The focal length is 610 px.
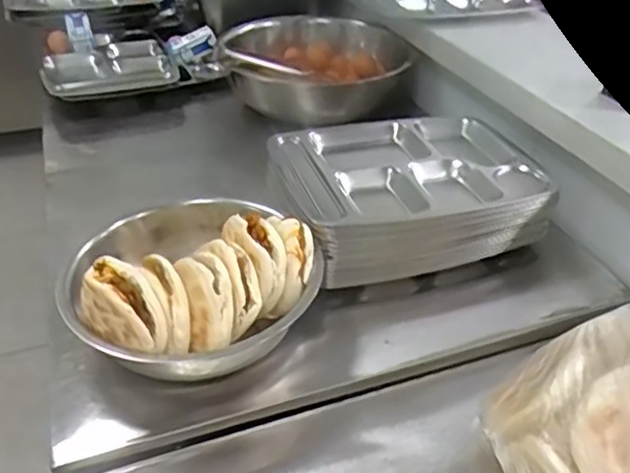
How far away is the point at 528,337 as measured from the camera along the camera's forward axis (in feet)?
2.32

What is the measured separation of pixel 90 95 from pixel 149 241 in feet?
1.80

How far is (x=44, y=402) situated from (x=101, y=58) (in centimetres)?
85.6

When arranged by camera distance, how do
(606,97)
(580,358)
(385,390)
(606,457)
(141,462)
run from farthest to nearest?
(606,97), (385,390), (141,462), (580,358), (606,457)

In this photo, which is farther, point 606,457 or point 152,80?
point 152,80

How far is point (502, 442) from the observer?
53.8cm

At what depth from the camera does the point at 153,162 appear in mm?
1441

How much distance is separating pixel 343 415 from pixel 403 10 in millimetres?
780

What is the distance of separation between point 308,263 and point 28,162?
6.700ft

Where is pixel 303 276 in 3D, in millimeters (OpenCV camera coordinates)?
(-13, 44, 666)

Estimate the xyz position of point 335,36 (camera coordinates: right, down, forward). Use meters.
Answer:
(0.041, -0.396, 1.214)

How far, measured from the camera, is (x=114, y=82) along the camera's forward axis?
121.4 cm

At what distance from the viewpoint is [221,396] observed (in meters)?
0.67

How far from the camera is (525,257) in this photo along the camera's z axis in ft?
2.74

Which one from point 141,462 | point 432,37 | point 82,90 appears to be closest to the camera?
point 141,462

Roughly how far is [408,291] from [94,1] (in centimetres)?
99.3

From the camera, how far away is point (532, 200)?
2.530 feet

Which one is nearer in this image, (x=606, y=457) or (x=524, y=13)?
(x=606, y=457)

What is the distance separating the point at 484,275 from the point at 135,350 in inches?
18.60

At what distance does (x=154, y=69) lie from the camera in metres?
1.22

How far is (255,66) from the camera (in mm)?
1095

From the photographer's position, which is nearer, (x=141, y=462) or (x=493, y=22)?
(x=141, y=462)

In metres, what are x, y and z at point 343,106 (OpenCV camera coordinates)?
(0.050, -0.231, 1.091)
